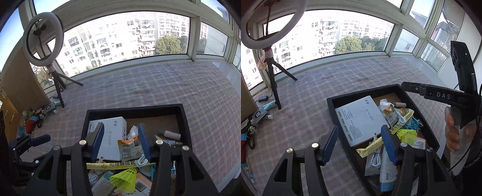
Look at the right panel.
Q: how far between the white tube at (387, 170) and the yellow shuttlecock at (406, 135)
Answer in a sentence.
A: As the crow flies, the white tube at (387, 170) to the yellow shuttlecock at (406, 135) is 10.4 centimetres.
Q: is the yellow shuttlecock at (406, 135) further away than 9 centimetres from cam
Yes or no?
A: yes
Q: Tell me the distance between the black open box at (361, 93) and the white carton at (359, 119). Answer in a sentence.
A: The actual distance between the black open box at (361, 93) and the white carton at (359, 119) is close to 10.1 centimetres.
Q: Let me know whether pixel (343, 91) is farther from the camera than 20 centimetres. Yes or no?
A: yes
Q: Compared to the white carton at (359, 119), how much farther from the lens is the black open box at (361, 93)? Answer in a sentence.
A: The black open box at (361, 93) is farther from the camera than the white carton at (359, 119) by 6.5 centimetres.
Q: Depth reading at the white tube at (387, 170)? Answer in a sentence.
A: The white tube at (387, 170) sits 17.7 centimetres from the camera.
